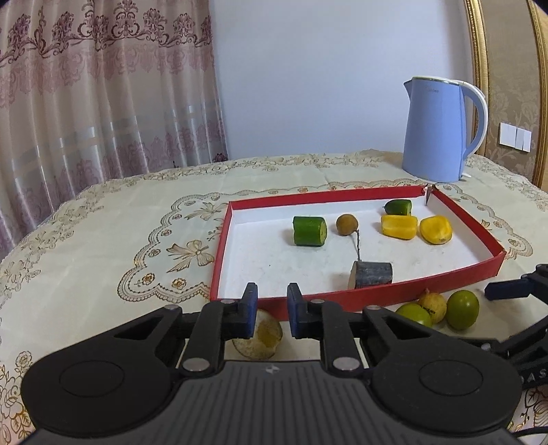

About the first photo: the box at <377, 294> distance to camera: 192 millimeters
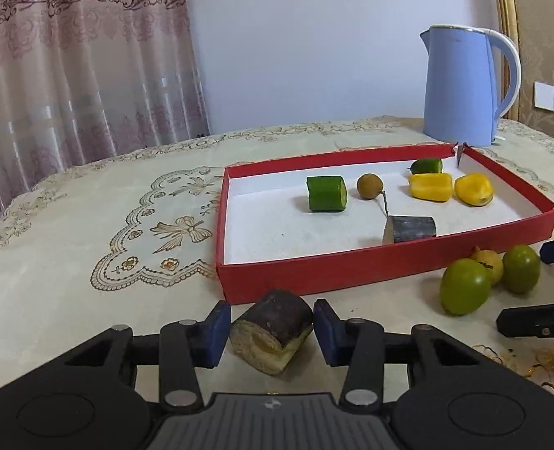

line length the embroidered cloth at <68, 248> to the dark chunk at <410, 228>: 341 millimeters
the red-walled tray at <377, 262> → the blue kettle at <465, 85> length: 460 millimeters
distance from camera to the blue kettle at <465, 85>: 436 millimeters
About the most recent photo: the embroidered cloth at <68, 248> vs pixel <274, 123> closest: the embroidered cloth at <68, 248>
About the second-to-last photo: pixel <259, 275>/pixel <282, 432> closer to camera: pixel <282, 432>
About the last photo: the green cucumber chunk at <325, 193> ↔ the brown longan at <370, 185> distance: 55 millimeters
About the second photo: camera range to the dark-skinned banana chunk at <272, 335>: 127 millimeters
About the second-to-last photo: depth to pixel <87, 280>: 264 millimeters
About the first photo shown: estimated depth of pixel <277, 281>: 252 millimeters
